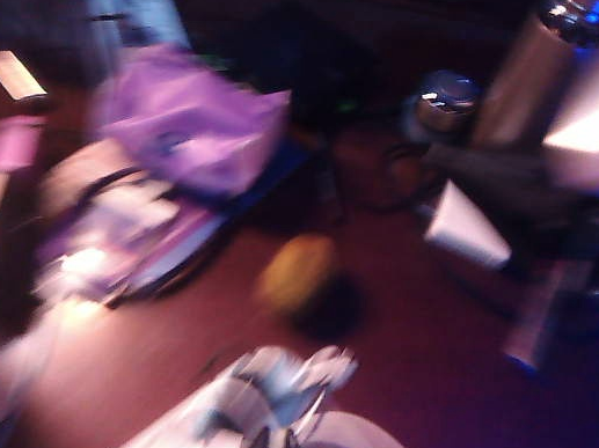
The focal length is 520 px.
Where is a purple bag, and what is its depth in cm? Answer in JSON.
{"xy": [203, 132], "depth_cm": 45.2}
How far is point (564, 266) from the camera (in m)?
0.238
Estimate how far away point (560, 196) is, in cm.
24.1
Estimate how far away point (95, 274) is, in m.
0.437
